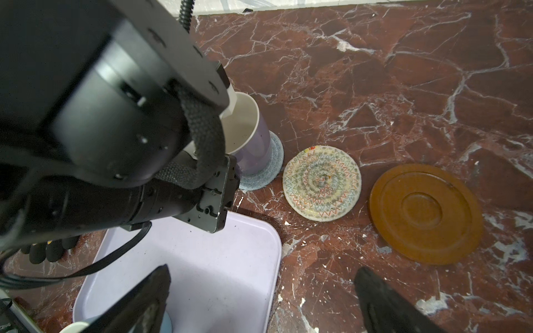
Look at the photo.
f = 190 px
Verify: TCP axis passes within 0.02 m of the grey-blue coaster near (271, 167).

no

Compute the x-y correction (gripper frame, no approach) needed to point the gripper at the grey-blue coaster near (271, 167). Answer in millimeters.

right 22 mm, then down 46 mm

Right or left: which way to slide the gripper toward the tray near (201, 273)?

left

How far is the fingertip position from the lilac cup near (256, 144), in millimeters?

153 mm

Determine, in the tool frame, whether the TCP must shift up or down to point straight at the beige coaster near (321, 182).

down

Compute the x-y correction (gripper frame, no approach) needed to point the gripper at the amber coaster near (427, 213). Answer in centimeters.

right 20.1 cm, then down 5.8 cm

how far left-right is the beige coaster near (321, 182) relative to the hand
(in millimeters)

right 91 mm

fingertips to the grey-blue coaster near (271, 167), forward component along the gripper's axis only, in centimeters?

20.4 cm

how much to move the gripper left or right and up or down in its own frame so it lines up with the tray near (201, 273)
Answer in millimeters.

left 82 mm, then down 166 mm

